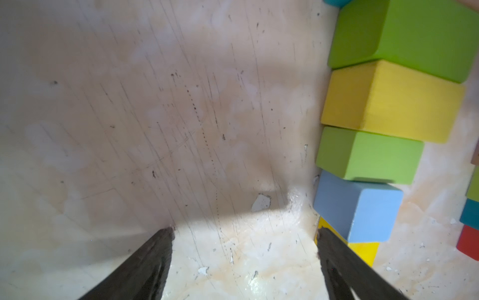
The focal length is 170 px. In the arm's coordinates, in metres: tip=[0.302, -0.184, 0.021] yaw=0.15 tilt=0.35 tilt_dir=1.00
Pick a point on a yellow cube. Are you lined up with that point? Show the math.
Yellow cube: at (383, 98)
Spot straight below the gripper: (237, 226)
Gap right in the image ~ 0.061 m
Gap up in the image ~ 0.072 m
Image right, in the arm's axes = (cos(yaw), sin(yaw)) = (cos(0.15), sin(0.15)) = (0.989, 0.149)
Image up, in the arm's axes = (-sin(yaw), cos(yaw)) = (-0.149, 0.989)
Move = gap right * image right + gap up * image up = 0.061 * (0.989, 0.149) + 0.072 * (-0.149, 0.989) = (0.050, 0.080) m
Goal = tip + move = (0.302, -0.184) + (0.050, 0.080) = (0.352, -0.104) m
Length of the move = sqrt(0.050**2 + 0.080**2) = 0.094 m
Lined up (within 0.02 m)? 0.094 >= 0.02, so no
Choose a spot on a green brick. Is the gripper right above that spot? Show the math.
Green brick: at (360, 155)
Spot straight below the gripper: (237, 226)
Gap right in the image ~ 0.058 m
Gap up in the image ~ 0.046 m
Image right, in the arm's axes = (cos(yaw), sin(yaw)) = (cos(0.15), sin(0.15)) = (0.989, 0.149)
Image up, in the arm's axes = (-sin(yaw), cos(yaw)) = (-0.149, 0.989)
Move = gap right * image right + gap up * image up = 0.058 * (0.989, 0.149) + 0.046 * (-0.149, 0.989) = (0.051, 0.054) m
Goal = tip + move = (0.302, -0.184) + (0.051, 0.054) = (0.353, -0.130) m
Length of the move = sqrt(0.051**2 + 0.054**2) = 0.074 m
Lined up (within 0.02 m)? 0.074 >= 0.02, so no
